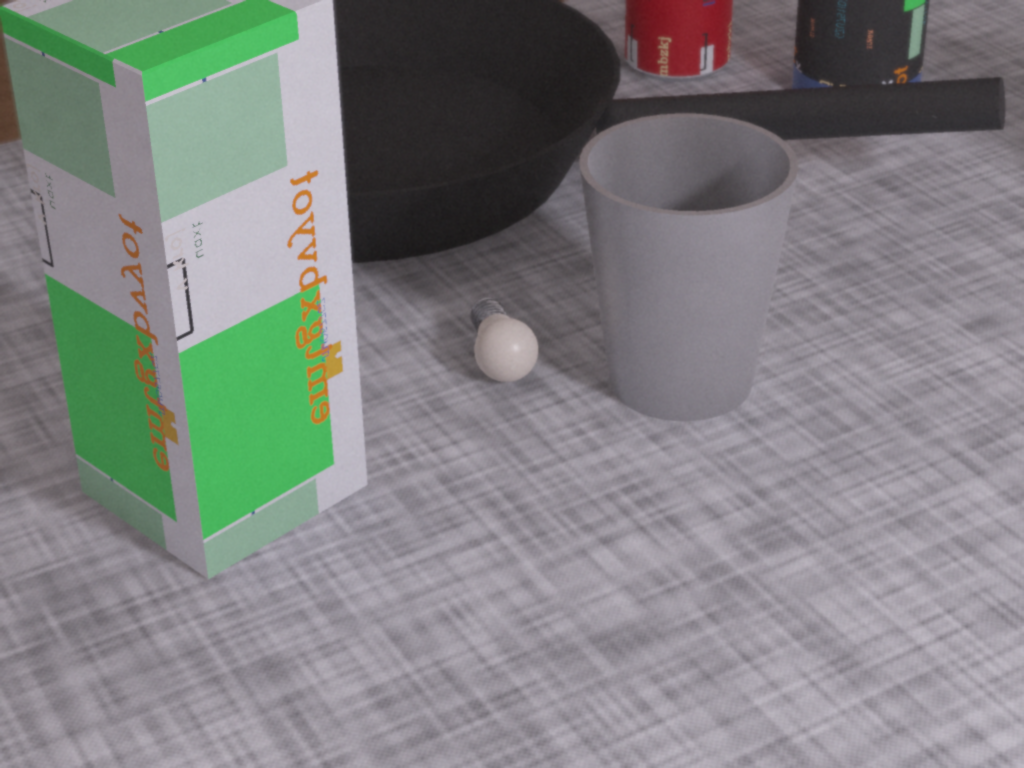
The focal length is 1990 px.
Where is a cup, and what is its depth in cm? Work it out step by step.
Position in the image: (685, 263)
Opposite edges: (636, 411), (699, 114)
Span in pixels = √((699 − 636)² + (411 − 114)²) = 304 px
Actual span ≈ 11.4 cm
Distance = focal length × actual span / span in pixels = 1990 × 11.4 / 304 = 74.6 cm
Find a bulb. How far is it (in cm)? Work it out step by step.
Position in the image: (502, 342)
Opposite edges: (478, 364), (516, 320)
Span in pixels = √((516 − 478)² + (364 − 320)²) = 58 px
Actual span ≈ 2.2 cm
Distance = focal length × actual span / span in pixels = 1990 × 2.2 / 58 = 75.5 cm
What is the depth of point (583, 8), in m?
1.066
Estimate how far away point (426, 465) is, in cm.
72.5
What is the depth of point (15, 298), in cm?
82.8
